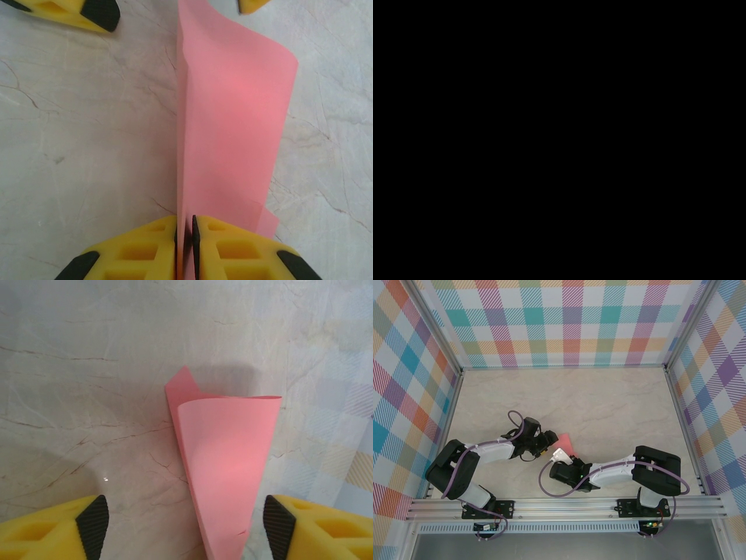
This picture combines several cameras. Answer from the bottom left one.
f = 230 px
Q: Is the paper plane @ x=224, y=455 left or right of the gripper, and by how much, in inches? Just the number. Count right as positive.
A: 0.9
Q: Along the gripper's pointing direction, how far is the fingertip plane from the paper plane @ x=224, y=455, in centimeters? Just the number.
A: 3.9
